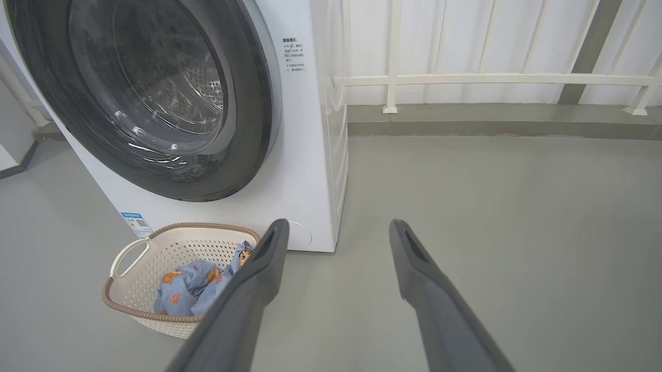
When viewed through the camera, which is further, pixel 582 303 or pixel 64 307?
pixel 64 307

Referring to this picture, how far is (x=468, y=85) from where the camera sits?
4.001ft

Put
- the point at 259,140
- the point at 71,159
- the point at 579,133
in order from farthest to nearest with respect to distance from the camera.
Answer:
the point at 71,159 → the point at 579,133 → the point at 259,140

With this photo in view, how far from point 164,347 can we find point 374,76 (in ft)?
3.80

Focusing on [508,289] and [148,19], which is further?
[508,289]

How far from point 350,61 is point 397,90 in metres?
0.29

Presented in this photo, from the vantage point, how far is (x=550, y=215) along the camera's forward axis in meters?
0.69

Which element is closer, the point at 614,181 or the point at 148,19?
the point at 148,19

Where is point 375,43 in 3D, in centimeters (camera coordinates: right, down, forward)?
(20.2, -61.0, 110.0)

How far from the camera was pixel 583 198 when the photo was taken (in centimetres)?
73.1

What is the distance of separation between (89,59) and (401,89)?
1.18 meters

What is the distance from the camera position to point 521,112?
3.716 feet

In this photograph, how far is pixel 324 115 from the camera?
1.441ft

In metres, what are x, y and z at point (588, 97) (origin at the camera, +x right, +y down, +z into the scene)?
(1.200, -0.400, 1.127)

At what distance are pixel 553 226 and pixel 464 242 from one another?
0.26m

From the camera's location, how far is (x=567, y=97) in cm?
115.1

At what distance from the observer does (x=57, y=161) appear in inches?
50.09

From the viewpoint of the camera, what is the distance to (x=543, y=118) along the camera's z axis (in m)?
1.07

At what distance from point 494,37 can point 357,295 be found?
1.15 metres

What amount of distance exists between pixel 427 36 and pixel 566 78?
610 mm

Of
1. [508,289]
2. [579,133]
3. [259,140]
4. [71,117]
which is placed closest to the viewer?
[259,140]

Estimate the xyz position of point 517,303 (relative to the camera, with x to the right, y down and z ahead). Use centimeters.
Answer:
(38.3, 24.2, 50.7)

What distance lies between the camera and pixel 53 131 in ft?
4.65
